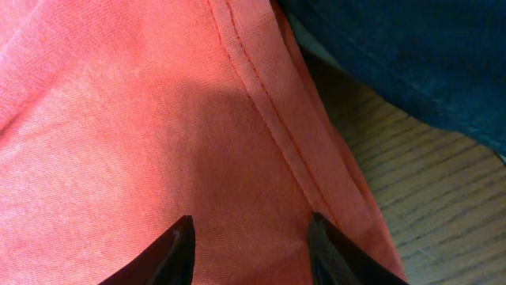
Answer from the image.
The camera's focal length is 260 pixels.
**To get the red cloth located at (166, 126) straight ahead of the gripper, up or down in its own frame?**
The gripper should go up.

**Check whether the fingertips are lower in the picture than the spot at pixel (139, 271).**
No.

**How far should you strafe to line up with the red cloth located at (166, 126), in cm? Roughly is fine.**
About 3 centimeters left, I think.

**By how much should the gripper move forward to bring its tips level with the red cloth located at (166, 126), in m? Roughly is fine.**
0.02 meters forward.

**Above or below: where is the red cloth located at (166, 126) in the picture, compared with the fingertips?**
In the picture, the red cloth located at (166, 126) is above the fingertips.

